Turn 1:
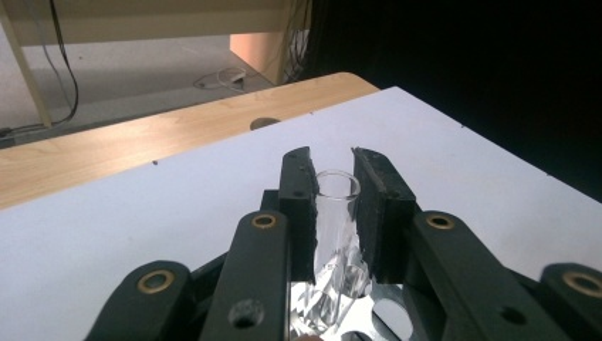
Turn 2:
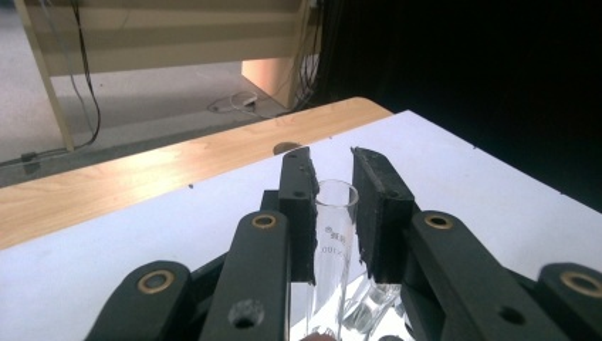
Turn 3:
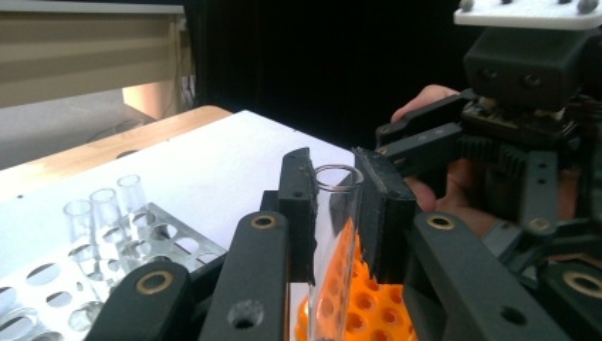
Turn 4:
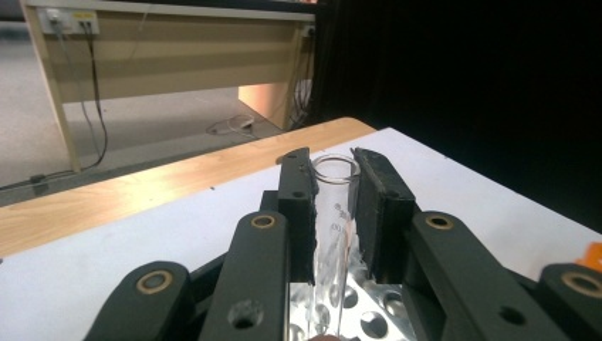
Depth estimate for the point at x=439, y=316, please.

It's 0.068 meters away.

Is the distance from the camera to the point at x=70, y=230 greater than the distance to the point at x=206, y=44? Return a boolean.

False

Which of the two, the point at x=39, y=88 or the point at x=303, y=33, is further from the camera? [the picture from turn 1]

I think the point at x=303, y=33.

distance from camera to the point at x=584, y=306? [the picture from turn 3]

I'd estimate 0.054 meters.

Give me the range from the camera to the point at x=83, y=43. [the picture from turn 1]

Its depth is about 1.182 meters.

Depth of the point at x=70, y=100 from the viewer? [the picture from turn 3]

Maybe 2.076 meters.

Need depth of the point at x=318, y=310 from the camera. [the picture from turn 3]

The depth is 0.095 meters.

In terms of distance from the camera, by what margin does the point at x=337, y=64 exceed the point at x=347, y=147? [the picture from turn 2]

Around 0.953 meters, I think.

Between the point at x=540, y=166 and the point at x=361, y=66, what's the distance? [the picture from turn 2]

My estimate is 0.769 meters.

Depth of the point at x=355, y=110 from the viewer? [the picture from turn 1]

Roughly 0.431 meters.

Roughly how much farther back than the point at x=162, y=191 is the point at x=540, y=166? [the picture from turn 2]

Just about 0.604 meters.

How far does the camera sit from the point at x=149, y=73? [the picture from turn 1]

Somewhere near 1.744 meters.

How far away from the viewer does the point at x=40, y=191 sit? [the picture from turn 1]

It's roughly 0.261 meters from the lens.

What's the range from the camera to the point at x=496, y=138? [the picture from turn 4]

Depth: 1.043 meters.

